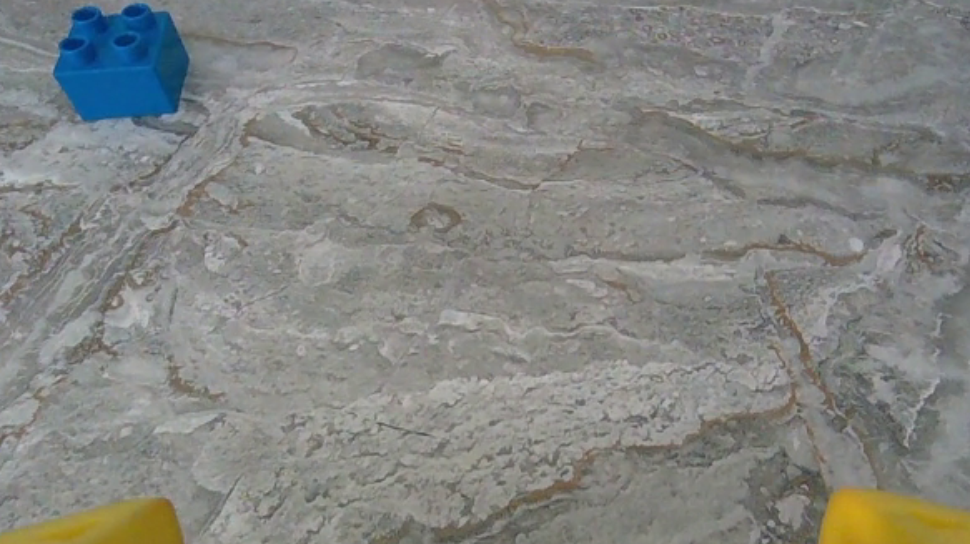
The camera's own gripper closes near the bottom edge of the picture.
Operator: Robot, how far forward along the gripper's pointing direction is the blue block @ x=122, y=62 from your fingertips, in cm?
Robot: 15
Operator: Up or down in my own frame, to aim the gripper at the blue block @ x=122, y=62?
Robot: up
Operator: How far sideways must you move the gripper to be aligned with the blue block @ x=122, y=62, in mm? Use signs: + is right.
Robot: -120
